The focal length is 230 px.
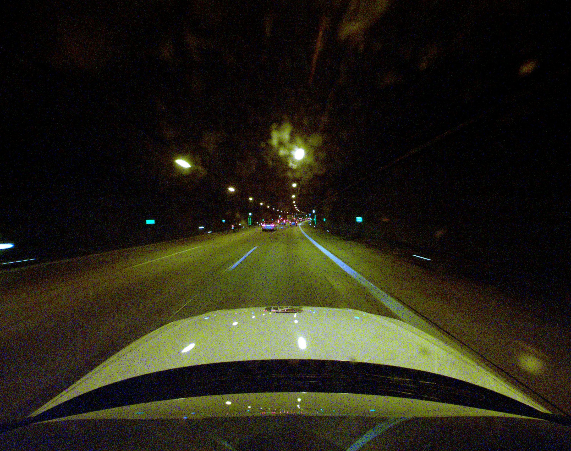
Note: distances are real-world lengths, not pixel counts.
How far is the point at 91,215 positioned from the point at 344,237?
16.7 m

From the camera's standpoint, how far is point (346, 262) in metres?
8.05

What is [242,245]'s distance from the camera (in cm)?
1400

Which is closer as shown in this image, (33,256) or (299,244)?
(33,256)

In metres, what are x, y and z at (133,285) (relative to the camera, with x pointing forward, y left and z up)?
(5.45, 3.59, -1.40)

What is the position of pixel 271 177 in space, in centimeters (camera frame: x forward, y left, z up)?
(1950, 114, 402)

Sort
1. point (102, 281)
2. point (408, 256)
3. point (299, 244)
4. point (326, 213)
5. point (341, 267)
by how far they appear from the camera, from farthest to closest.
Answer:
point (326, 213)
point (299, 244)
point (408, 256)
point (341, 267)
point (102, 281)

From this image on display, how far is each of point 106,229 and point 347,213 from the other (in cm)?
1809

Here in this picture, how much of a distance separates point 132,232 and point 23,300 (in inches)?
489

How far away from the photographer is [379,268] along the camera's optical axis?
23.5 ft

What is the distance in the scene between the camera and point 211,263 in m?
8.13

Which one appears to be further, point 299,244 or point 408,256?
point 299,244

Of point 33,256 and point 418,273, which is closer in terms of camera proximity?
point 418,273

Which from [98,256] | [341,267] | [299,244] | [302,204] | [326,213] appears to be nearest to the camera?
[341,267]

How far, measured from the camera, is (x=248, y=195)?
101 ft

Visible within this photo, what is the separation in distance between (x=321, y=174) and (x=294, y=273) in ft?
45.8

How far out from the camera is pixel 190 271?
22.7ft

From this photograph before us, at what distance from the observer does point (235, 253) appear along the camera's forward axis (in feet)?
34.7

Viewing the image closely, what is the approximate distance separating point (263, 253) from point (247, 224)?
1771 inches

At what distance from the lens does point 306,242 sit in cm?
1534

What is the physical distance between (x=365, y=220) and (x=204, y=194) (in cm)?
1879

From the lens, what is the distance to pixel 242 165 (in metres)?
14.8

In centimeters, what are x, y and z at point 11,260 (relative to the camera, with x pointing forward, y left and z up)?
(842, 1012, -127)
